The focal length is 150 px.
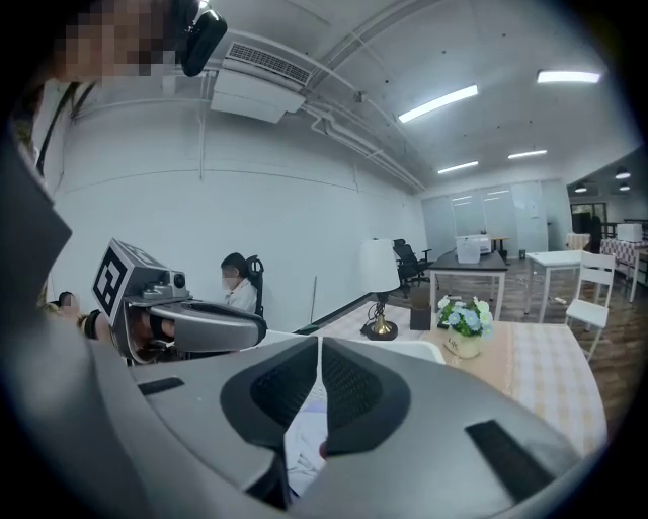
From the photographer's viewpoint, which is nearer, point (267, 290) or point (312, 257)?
point (267, 290)

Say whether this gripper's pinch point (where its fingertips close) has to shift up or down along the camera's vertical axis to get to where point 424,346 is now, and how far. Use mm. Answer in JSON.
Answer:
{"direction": "down", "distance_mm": 86}

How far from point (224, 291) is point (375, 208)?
10.037ft

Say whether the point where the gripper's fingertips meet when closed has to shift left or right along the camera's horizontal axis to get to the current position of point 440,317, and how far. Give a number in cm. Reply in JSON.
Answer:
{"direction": "right", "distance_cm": 38.2}

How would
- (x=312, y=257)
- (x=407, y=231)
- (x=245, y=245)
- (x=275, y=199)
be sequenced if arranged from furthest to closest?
(x=407, y=231) > (x=312, y=257) > (x=275, y=199) > (x=245, y=245)

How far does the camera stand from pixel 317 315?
2.006 meters

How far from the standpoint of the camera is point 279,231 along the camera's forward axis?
69.08 inches

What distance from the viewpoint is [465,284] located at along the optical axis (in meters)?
2.328

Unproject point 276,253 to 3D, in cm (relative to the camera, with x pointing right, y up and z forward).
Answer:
(-54.4, 5.0, 171.7)

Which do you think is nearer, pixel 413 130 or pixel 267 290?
pixel 267 290

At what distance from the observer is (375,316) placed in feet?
1.846

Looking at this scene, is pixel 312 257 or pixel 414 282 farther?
pixel 414 282

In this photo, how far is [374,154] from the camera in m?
2.391

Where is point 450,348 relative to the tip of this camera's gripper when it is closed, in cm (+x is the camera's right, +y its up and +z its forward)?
(40.7, -23.2, 25.3)

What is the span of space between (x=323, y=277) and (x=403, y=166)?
12.304 feet

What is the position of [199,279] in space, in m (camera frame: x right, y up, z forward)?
(-1.174, -0.199, 1.204)

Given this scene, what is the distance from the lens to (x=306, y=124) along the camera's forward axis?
2032 millimetres

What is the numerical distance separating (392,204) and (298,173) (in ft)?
8.932

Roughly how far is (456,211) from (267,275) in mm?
5484

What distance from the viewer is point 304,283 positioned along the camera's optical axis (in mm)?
1921

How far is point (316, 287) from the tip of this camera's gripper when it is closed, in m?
1.958

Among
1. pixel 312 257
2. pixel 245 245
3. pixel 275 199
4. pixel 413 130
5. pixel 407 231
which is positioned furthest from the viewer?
pixel 407 231

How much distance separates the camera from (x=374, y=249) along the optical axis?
0.500 metres

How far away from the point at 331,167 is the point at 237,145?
58.97 inches

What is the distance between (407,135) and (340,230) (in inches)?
89.80

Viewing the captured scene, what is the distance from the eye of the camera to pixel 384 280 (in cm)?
48.5

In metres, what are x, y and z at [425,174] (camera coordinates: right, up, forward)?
(3.526, 2.893, 4.324)
